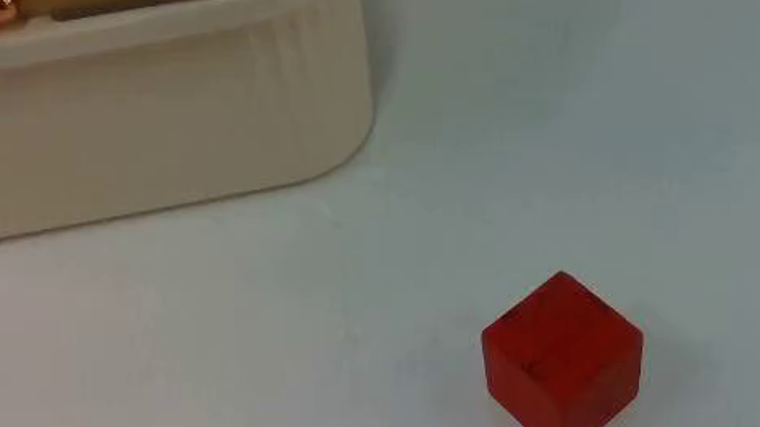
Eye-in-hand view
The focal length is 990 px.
Does the red block at pixel (563, 364) measure wider than 10 centimeters across?
Answer:
No.
